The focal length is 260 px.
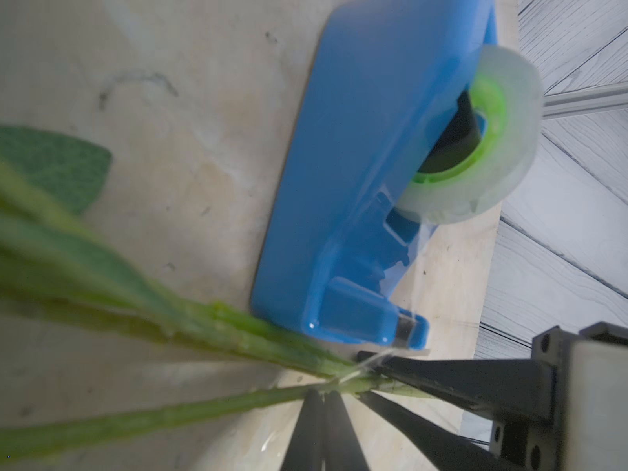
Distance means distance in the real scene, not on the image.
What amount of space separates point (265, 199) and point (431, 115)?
51 mm

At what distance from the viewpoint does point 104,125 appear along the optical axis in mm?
51

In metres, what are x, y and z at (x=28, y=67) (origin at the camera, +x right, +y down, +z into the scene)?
(-0.047, -0.026, 0.043)

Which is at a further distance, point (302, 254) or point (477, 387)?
point (477, 387)

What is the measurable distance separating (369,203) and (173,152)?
0.048m

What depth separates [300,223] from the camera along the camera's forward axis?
0.241 ft

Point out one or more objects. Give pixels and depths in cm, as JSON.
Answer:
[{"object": "tape", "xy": [511, 135], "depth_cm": 7.7}, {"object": "dispenser", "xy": [356, 163], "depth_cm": 7.0}]

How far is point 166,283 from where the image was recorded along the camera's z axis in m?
0.063

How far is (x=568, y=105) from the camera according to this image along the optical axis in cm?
50.3

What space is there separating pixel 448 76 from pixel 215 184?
0.064m

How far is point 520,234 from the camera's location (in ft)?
1.742

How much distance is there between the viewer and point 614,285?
0.442 metres

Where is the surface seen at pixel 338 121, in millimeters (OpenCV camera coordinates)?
(7, -30, 76)

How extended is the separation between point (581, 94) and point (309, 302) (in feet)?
2.262

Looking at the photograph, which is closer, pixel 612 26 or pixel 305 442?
pixel 305 442

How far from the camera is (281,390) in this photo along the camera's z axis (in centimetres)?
9.7

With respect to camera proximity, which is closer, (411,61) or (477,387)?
(411,61)

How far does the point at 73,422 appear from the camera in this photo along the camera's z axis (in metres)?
0.052
